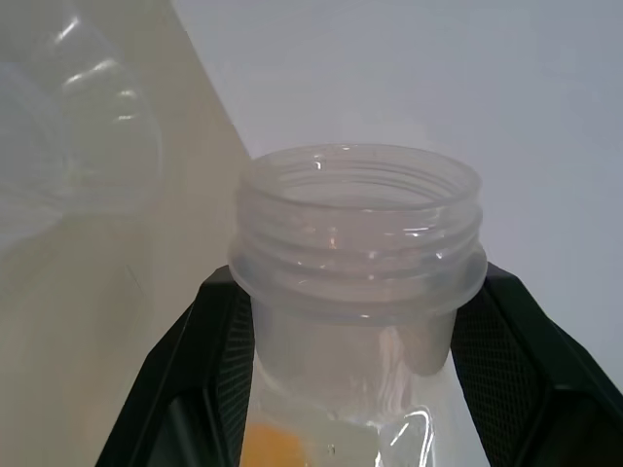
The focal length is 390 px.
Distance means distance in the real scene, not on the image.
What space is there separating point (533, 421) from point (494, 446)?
14 mm

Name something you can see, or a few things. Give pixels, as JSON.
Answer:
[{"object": "clear wide-mouthed jar", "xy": [360, 233]}]

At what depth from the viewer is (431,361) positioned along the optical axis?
0.09 meters

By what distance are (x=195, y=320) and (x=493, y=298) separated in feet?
0.18

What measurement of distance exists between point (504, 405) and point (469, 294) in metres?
0.02

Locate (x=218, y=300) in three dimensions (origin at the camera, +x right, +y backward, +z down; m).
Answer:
(-0.015, -0.069, 0.012)

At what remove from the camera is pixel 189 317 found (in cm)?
6.7

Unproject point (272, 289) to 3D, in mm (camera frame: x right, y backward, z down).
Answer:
(-6, -70, 10)

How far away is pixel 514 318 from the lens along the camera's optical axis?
6.5 centimetres

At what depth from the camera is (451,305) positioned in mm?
73

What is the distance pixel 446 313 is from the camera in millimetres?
74

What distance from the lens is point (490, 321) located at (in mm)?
69

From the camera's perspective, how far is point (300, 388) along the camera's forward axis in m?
0.08

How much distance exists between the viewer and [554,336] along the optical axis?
6.3 centimetres
